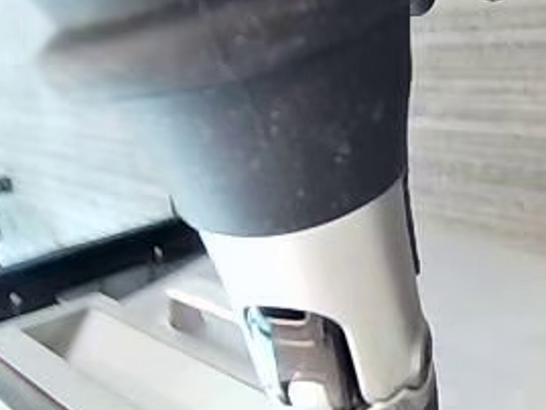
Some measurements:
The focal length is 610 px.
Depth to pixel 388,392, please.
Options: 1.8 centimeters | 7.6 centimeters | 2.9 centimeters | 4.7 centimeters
7.6 centimeters
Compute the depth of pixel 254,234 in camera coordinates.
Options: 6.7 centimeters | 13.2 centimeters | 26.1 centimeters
6.7 centimeters
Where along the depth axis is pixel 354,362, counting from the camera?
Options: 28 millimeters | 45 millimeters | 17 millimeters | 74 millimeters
74 millimeters
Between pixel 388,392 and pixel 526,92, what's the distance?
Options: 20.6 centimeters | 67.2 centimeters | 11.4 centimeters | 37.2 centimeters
67.2 centimeters
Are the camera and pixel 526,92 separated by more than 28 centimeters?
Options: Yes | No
Yes
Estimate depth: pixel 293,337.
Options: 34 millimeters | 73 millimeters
73 millimeters
